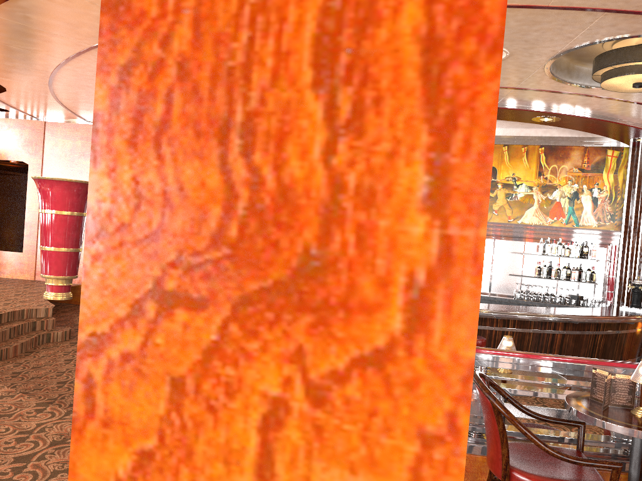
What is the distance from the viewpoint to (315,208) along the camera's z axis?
0.45 m

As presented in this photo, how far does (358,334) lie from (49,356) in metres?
7.47

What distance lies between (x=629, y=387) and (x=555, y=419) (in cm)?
40

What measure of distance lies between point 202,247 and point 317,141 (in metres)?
0.13

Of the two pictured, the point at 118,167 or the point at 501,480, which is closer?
the point at 118,167

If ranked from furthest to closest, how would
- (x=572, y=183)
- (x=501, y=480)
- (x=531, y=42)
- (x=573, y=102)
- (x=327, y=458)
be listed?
(x=572, y=183) → (x=573, y=102) → (x=531, y=42) → (x=501, y=480) → (x=327, y=458)

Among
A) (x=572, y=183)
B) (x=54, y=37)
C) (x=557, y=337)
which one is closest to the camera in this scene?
(x=54, y=37)

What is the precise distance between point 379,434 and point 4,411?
4.22 meters

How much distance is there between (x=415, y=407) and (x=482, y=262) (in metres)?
0.12

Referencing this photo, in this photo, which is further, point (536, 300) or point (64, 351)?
point (536, 300)

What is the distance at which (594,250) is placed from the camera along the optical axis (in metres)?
8.87

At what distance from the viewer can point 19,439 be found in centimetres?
342

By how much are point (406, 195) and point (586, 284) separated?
9.75 m

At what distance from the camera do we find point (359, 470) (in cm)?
44

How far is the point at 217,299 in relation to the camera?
1.53 feet

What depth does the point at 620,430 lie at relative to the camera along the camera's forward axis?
2.33m

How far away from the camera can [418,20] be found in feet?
1.40

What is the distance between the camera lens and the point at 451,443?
427 mm

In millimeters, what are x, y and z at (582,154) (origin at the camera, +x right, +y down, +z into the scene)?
(4231, -1518, 8985)

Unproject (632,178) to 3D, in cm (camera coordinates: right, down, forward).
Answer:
(484, -108, 864)

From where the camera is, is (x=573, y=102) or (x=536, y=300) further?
(x=536, y=300)

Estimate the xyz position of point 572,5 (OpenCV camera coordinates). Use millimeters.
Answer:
(1814, -1752, 4006)

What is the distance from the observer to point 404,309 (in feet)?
1.42
